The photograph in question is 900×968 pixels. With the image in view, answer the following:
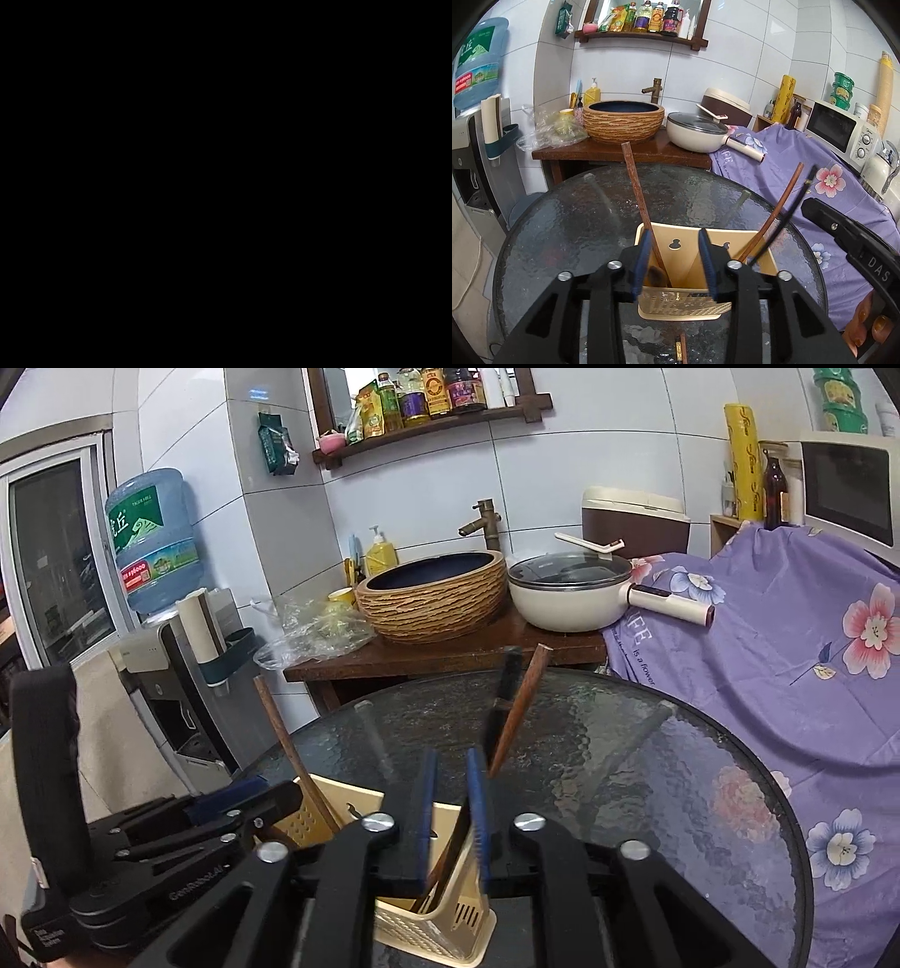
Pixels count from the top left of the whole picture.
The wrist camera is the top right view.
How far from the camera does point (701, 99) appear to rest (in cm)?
98.1

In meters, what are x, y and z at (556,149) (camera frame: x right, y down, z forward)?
(-0.494, -0.160, 0.577)

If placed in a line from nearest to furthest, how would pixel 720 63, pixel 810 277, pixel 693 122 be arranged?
pixel 810 277
pixel 693 122
pixel 720 63

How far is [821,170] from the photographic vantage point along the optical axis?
59.1cm

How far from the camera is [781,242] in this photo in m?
0.383

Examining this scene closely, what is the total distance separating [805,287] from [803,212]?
32.5 centimetres

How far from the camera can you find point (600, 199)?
408 mm

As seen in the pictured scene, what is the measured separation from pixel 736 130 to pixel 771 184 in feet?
1.071

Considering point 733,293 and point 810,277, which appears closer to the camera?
point 733,293

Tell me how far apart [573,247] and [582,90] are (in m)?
0.953

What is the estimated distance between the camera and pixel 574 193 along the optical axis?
15.93 inches

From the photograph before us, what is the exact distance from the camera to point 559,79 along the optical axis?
61.8 cm

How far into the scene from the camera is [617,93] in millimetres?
873

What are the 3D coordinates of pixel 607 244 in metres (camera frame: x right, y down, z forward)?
(-0.135, 0.111, 0.309)

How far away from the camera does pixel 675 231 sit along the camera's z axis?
177 millimetres

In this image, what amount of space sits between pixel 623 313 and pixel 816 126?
3.749 ft

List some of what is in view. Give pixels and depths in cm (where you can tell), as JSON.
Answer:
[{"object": "wooden stand", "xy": [620, 154]}, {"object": "wooden spoon", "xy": [636, 193]}, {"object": "water dispenser", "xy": [474, 140]}, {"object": "beige plastic utensil holder", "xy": [684, 305], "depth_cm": 15.1}, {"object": "purple flowered cloth", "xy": [802, 173]}, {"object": "brown chopstick", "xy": [773, 212], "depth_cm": 16.9}]

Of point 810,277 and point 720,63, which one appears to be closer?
point 810,277
